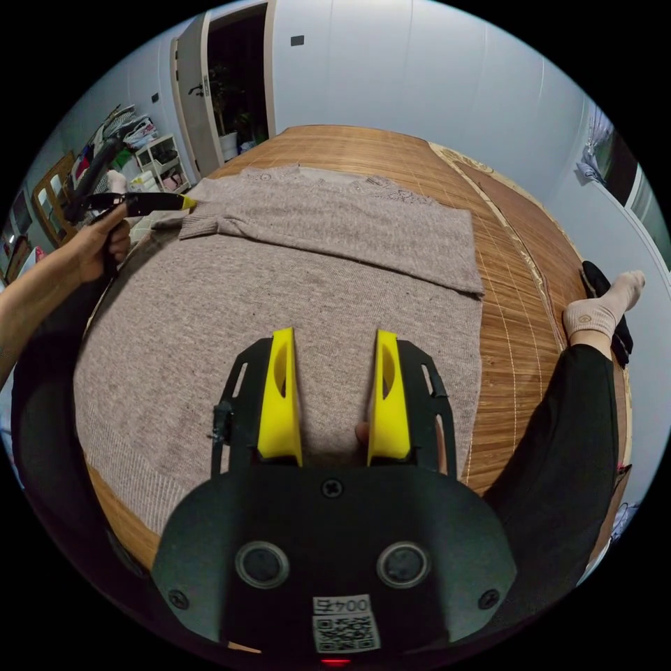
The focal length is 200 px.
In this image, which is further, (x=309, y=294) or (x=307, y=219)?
(x=307, y=219)

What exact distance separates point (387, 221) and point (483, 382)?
0.23 m

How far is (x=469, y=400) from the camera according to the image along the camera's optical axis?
0.14m

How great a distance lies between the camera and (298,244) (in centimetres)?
20.9

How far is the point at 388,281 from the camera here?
19.3 centimetres

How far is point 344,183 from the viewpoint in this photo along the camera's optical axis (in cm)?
29.1

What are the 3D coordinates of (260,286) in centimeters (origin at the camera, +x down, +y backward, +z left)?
(-5.3, -18.4, 7.2)

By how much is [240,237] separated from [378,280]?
7.26 inches

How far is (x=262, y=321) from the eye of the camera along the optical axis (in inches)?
6.61

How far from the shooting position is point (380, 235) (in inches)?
8.78

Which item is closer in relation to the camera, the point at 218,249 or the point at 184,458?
the point at 184,458

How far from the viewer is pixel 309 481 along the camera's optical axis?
47 millimetres

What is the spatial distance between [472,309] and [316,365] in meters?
0.18

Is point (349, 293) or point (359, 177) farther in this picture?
point (359, 177)

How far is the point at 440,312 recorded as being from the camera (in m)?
0.18

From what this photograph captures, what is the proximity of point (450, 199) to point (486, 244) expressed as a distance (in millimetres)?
152

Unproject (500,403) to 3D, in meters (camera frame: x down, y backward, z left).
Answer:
(0.063, -0.145, -0.165)

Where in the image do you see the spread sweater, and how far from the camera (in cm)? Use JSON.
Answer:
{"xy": [279, 279], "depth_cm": 18.8}
